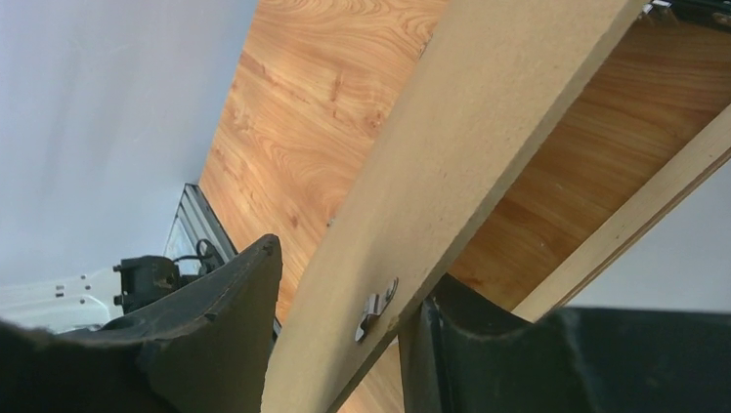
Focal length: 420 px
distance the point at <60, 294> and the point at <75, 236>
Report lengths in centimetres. 34.1
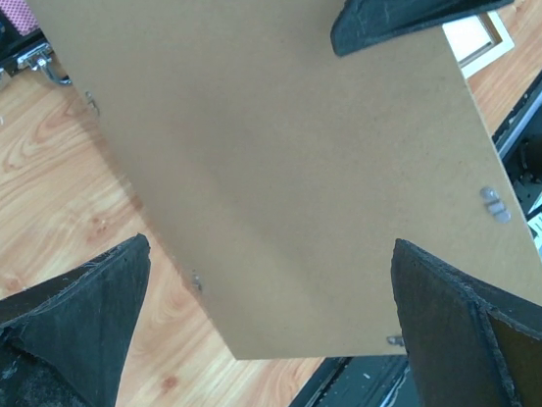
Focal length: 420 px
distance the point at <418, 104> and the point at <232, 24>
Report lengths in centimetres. 12.1
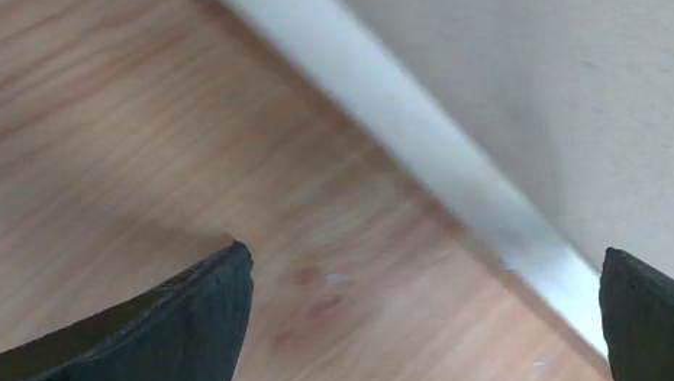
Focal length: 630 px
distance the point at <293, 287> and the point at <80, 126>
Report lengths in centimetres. 6.2
